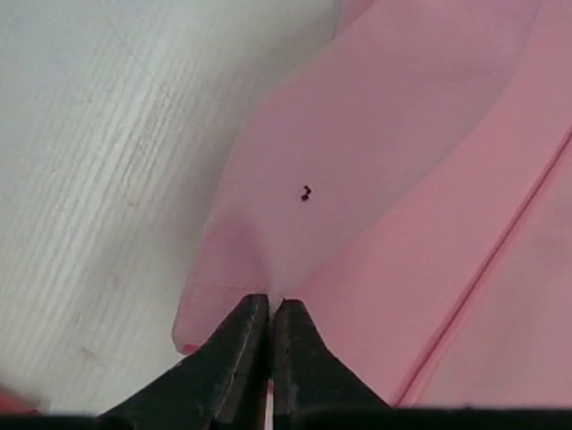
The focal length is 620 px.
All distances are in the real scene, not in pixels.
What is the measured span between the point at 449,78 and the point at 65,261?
0.614 feet

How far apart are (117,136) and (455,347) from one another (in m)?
0.186

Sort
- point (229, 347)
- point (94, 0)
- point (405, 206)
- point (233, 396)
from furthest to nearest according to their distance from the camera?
point (405, 206), point (94, 0), point (229, 347), point (233, 396)

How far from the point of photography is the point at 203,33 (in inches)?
10.54

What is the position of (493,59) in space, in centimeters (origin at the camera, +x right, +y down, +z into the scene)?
(9.4, -7.0, 27.9)

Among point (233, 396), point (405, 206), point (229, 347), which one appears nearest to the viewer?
point (233, 396)

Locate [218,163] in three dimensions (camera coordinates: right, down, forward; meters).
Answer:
(-0.029, -0.022, 0.274)

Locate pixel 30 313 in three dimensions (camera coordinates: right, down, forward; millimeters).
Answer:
(-112, 43, 270)

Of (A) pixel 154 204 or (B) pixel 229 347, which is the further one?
(A) pixel 154 204

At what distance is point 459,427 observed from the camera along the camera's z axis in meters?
0.033

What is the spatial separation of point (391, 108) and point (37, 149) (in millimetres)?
152

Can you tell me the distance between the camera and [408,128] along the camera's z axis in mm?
272

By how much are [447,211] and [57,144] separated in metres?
0.176

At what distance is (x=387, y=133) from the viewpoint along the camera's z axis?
270 mm

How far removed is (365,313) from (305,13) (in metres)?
0.138

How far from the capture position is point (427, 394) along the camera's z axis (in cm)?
30.0

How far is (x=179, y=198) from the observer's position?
0.274 m

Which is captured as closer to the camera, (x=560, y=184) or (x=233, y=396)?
(x=233, y=396)

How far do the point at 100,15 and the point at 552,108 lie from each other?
0.683 ft

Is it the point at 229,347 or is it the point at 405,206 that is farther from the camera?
the point at 405,206

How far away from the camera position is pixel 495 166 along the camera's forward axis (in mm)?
289

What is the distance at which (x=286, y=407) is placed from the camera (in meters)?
0.082

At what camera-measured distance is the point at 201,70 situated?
269mm
